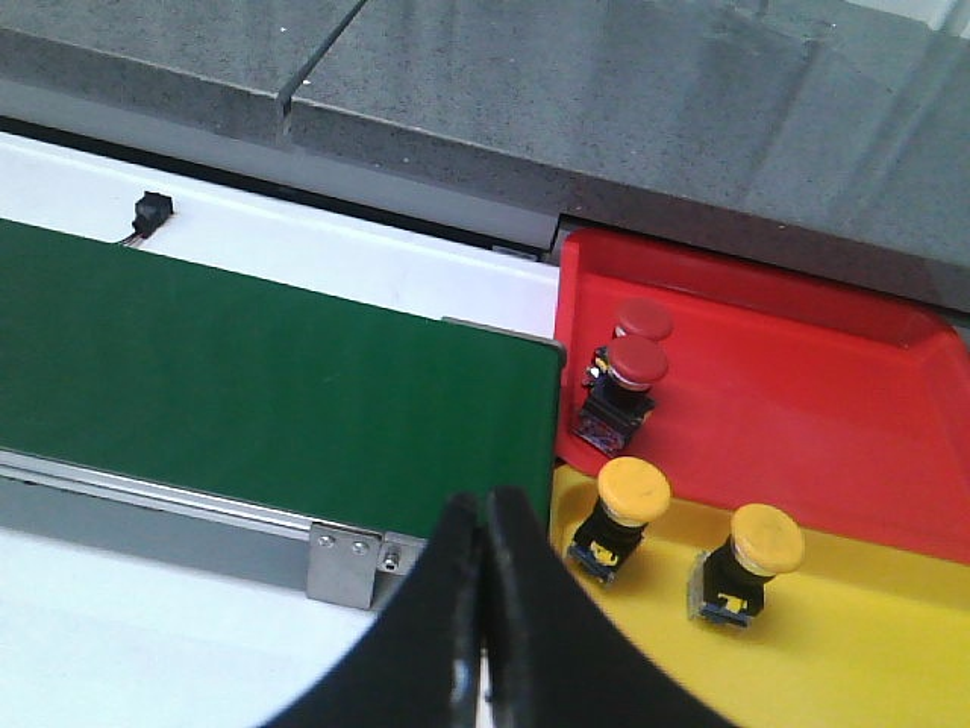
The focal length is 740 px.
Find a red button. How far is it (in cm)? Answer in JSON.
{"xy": [641, 317], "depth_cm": 47.2}
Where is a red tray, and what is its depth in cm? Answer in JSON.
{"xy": [813, 398], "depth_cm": 56.1}
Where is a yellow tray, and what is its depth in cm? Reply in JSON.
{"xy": [857, 640], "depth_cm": 42.1}
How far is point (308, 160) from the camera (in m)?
0.596
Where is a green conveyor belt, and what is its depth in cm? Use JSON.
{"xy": [153, 367], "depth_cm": 38.4}
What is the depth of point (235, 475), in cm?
34.8
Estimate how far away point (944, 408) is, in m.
0.568
